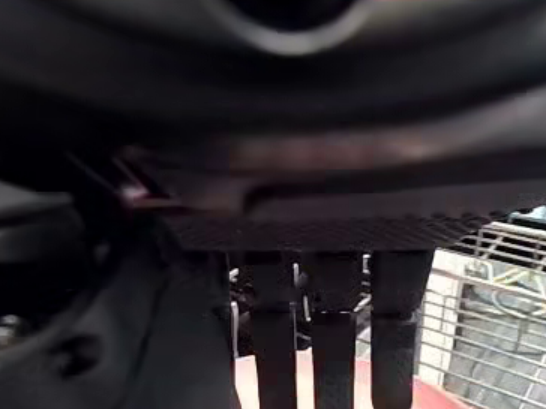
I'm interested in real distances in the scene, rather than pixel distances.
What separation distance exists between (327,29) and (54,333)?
0.045m

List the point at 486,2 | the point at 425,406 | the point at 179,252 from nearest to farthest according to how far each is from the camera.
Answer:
the point at 486,2 → the point at 179,252 → the point at 425,406

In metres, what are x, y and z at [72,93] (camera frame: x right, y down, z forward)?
(-0.021, -0.011, 0.053)

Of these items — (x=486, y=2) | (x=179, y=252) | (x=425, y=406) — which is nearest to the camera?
(x=486, y=2)

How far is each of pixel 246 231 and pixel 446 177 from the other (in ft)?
0.102

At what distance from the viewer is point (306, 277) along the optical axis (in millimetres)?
116

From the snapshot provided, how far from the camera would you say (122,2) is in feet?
0.158

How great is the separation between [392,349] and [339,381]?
1.8 cm

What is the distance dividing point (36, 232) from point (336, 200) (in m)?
0.039

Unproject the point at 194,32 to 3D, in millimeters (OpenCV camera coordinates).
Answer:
(-7, -16, 49)

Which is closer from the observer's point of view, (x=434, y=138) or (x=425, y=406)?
(x=434, y=138)

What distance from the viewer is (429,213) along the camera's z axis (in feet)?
0.228

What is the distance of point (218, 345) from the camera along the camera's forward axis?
0.079m

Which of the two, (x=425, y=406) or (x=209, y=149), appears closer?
(x=209, y=149)

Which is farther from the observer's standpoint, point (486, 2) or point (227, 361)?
point (227, 361)

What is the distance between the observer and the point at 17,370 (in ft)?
0.187

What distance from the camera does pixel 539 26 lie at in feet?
0.162

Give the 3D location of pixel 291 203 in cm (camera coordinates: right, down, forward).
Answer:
(0.3, 0.0, 6.8)

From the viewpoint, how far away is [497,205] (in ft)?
0.220

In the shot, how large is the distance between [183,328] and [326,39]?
4.5 centimetres

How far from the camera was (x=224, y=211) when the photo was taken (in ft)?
0.227

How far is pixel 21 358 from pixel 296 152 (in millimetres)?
42

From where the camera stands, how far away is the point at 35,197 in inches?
2.27
